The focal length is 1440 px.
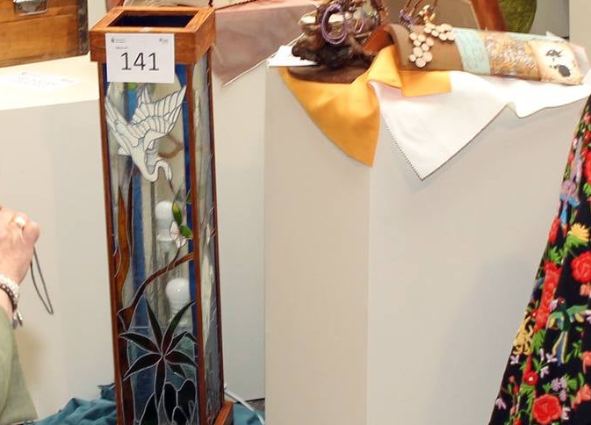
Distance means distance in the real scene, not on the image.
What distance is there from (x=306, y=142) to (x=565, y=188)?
73cm

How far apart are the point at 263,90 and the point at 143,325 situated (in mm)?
677

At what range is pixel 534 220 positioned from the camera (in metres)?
2.66

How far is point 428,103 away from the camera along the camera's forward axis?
2496 mm

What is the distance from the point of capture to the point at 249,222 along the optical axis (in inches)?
141

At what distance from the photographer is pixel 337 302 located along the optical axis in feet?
8.83

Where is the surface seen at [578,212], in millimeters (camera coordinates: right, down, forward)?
(395, 1, 2052)

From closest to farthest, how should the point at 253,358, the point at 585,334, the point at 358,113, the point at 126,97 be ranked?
the point at 585,334 < the point at 358,113 < the point at 126,97 < the point at 253,358

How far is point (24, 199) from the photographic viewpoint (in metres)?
3.35

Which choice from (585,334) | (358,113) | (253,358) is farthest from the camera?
(253,358)

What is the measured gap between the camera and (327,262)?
270 cm

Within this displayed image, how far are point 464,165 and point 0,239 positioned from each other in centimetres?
105

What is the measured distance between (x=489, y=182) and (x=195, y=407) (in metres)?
0.96

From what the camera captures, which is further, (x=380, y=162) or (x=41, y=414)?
(x=41, y=414)

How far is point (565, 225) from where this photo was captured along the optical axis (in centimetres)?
209

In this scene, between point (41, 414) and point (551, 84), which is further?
point (41, 414)

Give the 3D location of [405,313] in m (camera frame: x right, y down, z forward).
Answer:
(0.20, 0.18, 2.62)

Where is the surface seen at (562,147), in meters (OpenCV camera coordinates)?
(0.48, -0.12, 2.64)

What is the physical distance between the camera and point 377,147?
2.51 meters

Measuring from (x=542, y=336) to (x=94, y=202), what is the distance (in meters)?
1.56

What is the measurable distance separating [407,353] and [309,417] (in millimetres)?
333

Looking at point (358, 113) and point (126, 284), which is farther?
point (126, 284)

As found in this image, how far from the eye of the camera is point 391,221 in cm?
256
